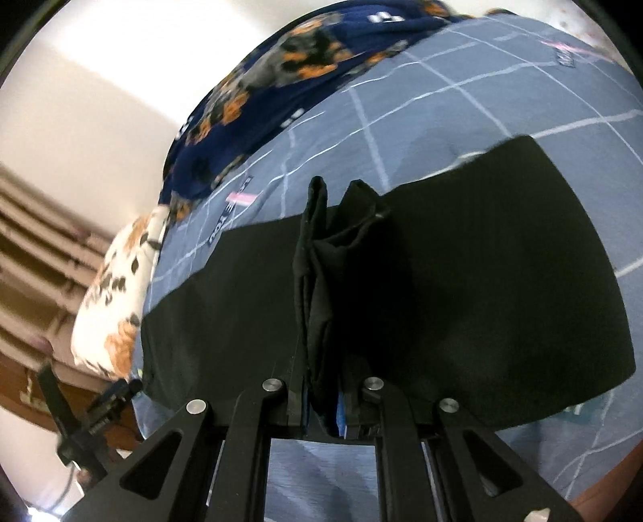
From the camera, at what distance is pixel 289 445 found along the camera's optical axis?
0.478 feet

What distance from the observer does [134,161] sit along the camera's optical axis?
58.8 centimetres

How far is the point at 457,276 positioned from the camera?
12.0 cm

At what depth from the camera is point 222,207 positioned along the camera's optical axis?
0.41m

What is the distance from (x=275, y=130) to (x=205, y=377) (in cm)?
40.9

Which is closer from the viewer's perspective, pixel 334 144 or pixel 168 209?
pixel 334 144

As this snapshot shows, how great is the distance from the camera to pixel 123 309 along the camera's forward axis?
21.67 inches

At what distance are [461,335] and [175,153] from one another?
0.73 meters

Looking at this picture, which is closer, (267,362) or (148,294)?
(267,362)

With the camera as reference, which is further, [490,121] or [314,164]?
[314,164]

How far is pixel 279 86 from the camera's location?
333mm

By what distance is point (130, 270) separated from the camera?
1.959 feet

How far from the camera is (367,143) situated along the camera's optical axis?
0.23m

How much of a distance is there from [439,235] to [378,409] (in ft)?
0.35

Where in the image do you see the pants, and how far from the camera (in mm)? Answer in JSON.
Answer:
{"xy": [502, 301], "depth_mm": 100}

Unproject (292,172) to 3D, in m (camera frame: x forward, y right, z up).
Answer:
(0.300, -0.036, 0.129)

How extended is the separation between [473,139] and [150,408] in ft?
1.91

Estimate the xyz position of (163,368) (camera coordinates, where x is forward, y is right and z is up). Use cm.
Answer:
(29.3, -23.3, -14.2)
